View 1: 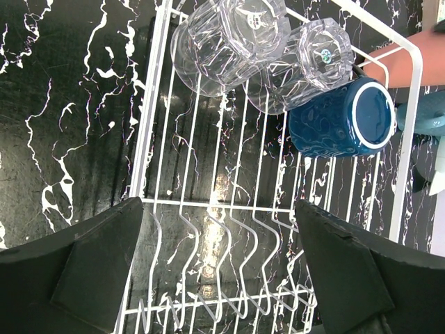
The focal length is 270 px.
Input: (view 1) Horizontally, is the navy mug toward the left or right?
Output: right
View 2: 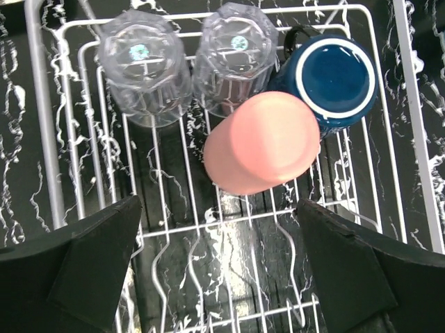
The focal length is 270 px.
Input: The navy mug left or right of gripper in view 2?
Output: right
